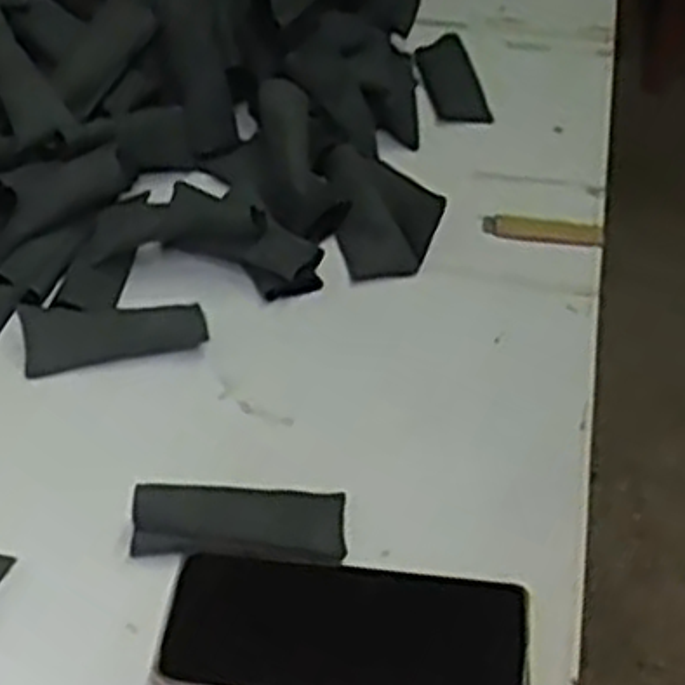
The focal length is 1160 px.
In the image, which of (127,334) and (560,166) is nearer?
(127,334)

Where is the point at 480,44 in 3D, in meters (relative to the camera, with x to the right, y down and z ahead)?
(0.106, -0.230, 0.923)

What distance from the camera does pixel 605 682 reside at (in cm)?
134.8

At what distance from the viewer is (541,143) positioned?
2.775 feet

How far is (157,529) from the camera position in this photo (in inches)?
21.38

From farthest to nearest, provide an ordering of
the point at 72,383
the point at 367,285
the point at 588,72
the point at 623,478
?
the point at 623,478 > the point at 588,72 > the point at 367,285 > the point at 72,383

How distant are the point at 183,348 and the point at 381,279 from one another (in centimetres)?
13.6

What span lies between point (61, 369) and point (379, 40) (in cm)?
37.3

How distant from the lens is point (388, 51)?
2.914 ft

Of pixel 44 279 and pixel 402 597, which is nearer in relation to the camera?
pixel 402 597

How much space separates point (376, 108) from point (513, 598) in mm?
396

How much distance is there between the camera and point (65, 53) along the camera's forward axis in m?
0.786

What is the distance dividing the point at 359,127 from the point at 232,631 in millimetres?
401

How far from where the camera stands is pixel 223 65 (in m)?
0.776

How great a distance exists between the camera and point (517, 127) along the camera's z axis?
85.4 cm

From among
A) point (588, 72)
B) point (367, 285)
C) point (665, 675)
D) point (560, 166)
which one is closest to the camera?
point (367, 285)

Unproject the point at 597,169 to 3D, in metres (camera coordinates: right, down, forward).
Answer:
(0.175, -0.118, 0.817)

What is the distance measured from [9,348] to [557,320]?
0.321 metres

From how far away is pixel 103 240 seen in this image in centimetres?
71.2

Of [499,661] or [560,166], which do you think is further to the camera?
[560,166]

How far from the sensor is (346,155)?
77.2 cm

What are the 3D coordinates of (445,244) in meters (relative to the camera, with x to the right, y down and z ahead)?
(0.065, -0.062, 0.746)

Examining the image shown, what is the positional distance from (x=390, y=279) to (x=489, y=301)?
0.062 meters
